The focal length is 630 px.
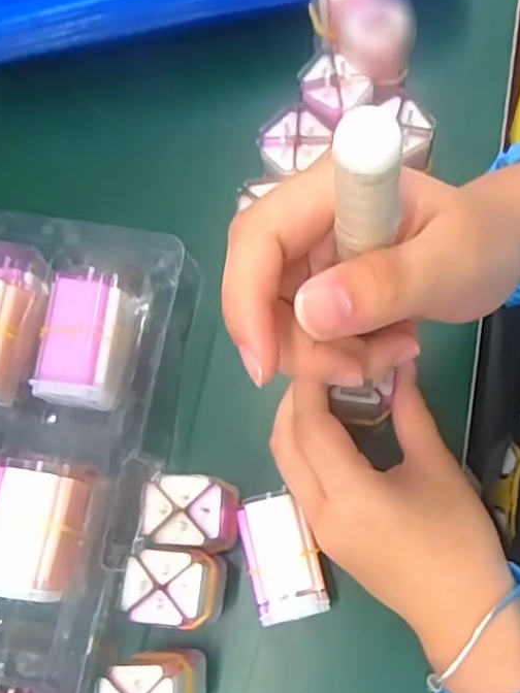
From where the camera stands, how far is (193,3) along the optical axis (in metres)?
0.40

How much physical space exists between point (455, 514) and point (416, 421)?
4.9cm

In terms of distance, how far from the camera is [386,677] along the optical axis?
288 mm

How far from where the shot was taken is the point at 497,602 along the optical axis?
246mm

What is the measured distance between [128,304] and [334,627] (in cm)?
19.2

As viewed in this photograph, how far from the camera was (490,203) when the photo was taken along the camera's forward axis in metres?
0.22

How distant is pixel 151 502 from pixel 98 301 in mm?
96

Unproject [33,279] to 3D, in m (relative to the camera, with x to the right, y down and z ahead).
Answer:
(-0.117, -0.030, 0.354)

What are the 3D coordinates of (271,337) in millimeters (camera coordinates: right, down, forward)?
(4, -1, 180)

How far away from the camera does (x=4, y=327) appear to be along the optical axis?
30.9 cm

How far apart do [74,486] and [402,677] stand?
0.18 m

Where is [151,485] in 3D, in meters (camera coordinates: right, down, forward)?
(-0.048, 0.065, 0.281)

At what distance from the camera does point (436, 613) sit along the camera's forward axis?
0.25m

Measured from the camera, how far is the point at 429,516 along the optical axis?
25.2 cm

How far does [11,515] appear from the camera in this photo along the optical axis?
10.91 inches

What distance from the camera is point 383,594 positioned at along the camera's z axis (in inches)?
10.68
